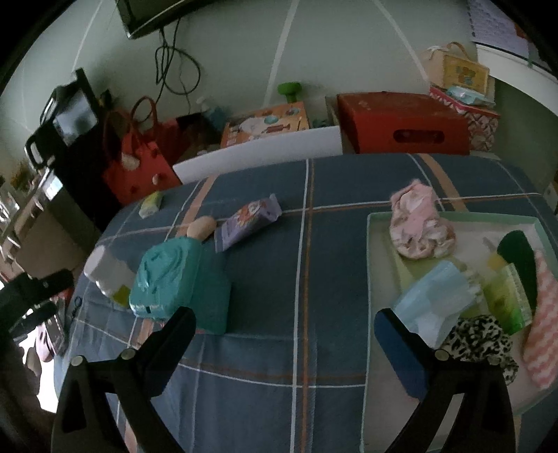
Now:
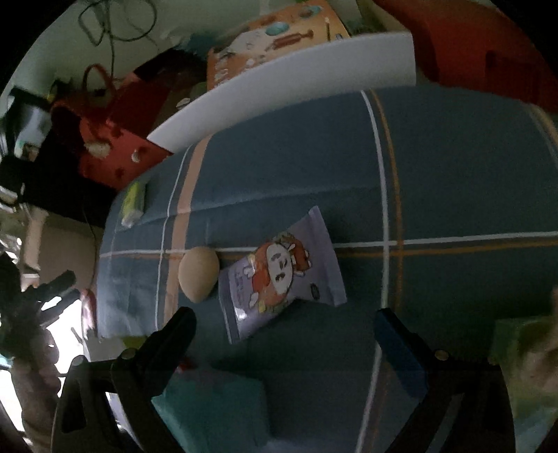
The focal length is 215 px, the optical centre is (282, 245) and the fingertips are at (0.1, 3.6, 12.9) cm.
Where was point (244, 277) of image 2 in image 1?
[233, 220]
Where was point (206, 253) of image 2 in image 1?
[209, 219]
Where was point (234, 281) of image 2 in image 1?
[225, 226]
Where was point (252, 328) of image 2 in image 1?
[233, 239]
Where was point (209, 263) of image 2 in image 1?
[210, 223]
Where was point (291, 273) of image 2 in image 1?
[259, 207]
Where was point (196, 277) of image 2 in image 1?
[200, 228]
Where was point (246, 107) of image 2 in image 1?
[242, 163]
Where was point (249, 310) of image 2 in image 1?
[233, 230]
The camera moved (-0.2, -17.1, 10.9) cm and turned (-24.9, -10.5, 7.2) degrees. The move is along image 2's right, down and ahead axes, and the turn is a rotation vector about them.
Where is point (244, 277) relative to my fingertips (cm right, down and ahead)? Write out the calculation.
Match in image 1: (233, 220)
Lens distortion: small
With the camera's turn undone = (233, 220) rotated by (24.9, 10.5, -7.2) degrees = (260, 121)
Parallax in y = 121 - 277 = -156 px
Pixels from centre = 121 - 245 = -124 px
Depth = (focal length * move down - pixels from centre * move ahead) / parallax = (215 * (-17.1) - (-124) * 10.9) / (-156) = (-3676.5 - (-1351.6)) / (-156) = -2324.9 / (-156) = 14.9 cm
Right of the camera = (x - centre x) * depth / focal length = (244 - 282) * 14.9 / 215 = -2.6 cm
Down from the camera = (y - centre y) * depth / focal length = (277 - 245) * 14.9 / 215 = 2.2 cm
Offset = (right, down, depth) - fingertips = (-2.6, 2.2, 14.9) - (0.1, 3.6, 12.9) = (-2.7, -1.4, 2.0) cm
Would the fingertips close on that exact spot? no
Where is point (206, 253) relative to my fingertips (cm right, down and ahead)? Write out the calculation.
Match in image 1: (209, 219)
Lens distortion: small
With the camera's turn undone = (209, 219) rotated by (24.9, 10.5, -7.2) degrees = (234, 125)
Parallax in y = 125 - 253 = -128 px
Pixels from centre = 125 - 245 = -120 px
Depth = (focal length * move down - pixels from centre * move ahead) / parallax = (215 * (-17.1) - (-120) * 10.9) / (-128) = (-3676.5 - (-1308)) / (-128) = -2368.5 / (-128) = 18.5 cm
Right of the camera ≈ -6.9 cm
Down from the camera ≈ 0.7 cm
Offset = (right, down, depth) - fingertips = (-6.9, 0.7, 18.5) - (0.1, 3.6, 12.9) = (-7.0, -2.9, 5.6) cm
Would the fingertips close on that exact spot? no
